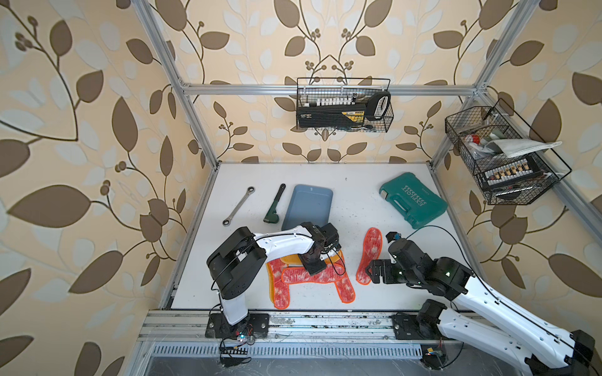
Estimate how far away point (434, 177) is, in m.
1.210
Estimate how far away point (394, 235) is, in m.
0.702
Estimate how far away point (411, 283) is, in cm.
60.8
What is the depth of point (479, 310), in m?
0.480
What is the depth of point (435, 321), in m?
0.630
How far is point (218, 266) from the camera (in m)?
0.485
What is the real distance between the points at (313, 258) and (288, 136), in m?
0.629
